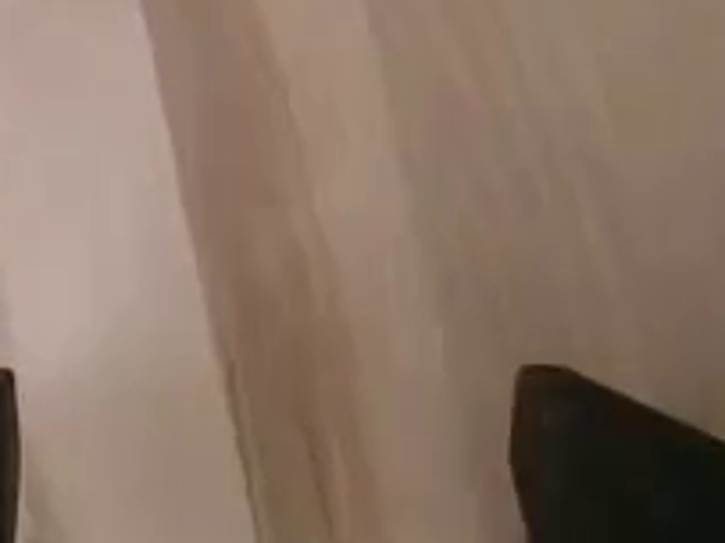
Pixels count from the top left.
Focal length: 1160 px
What's the distance to the point at [166, 33] from the camera position? [metres] No need to be exact. Digits only. 0.24
the depth at the point at [416, 523]? [metres] No need to be exact. Digits only. 0.24
please estimate depth for the point at [519, 326]
[metres] No need to be exact. Digits only. 0.25
Let me know the depth of the point at [651, 191]. [metres] No need to be exact. Digits only. 0.25
Determine the distance from the point at [283, 130] to the point at [344, 412]. [metres] No need to be exact. Digits only. 0.06
What's the spatial distance between the point at [519, 326] and the point at [416, 523]? [metres] No need to be exact. Digits only. 0.05
depth of the point at [344, 412]
[metres] No need to be exact. Digits only. 0.24
How far does the point at [651, 191] sit from the point at [176, 226]? [metres] No need to be exact. Digits only. 0.10
